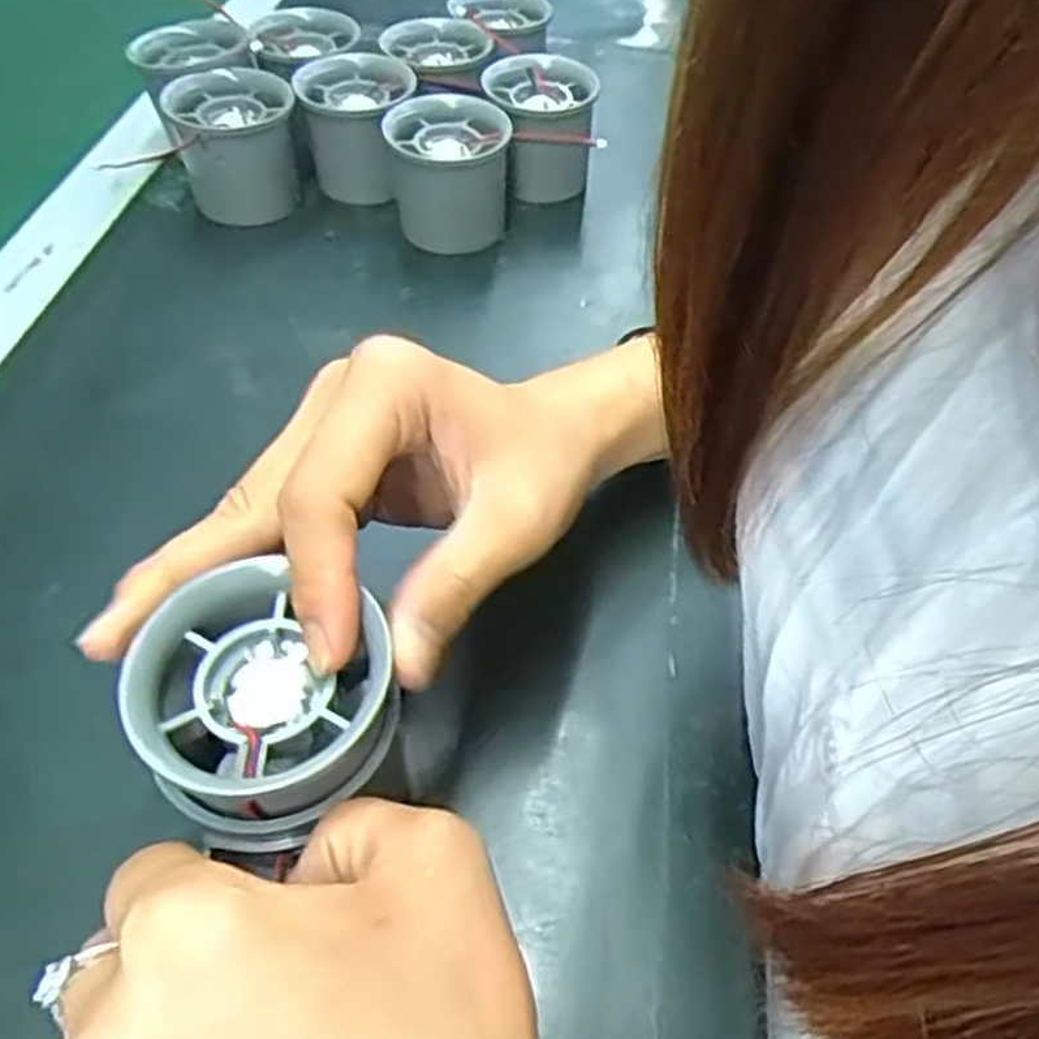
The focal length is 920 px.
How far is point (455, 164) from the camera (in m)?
0.399
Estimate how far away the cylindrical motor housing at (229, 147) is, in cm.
43.0
